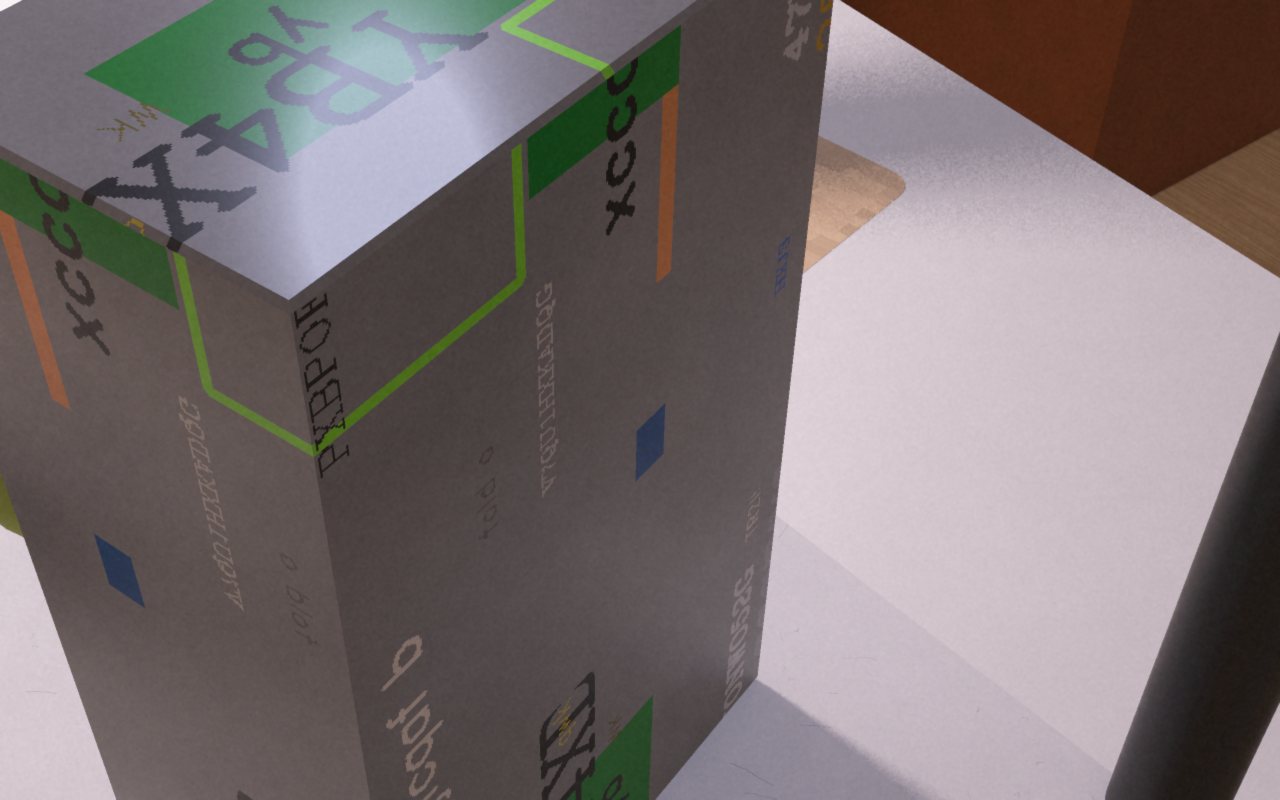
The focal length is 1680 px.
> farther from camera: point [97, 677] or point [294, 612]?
That would be point [97, 677].
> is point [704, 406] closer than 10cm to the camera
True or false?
false
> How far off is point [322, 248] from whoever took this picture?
I'd estimate 16cm.
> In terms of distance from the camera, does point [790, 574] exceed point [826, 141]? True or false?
false
